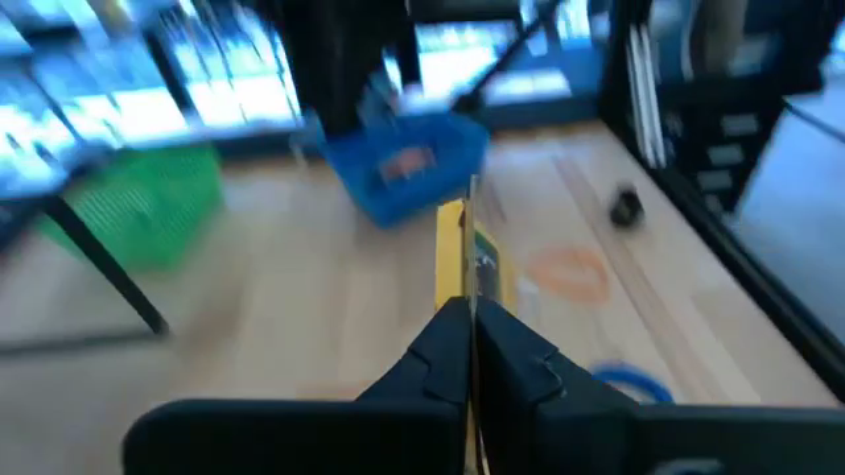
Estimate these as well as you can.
Prompt: Let me know whether the blue bin exceeds 7cm in width. Answer in JSON.
Response: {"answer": true}

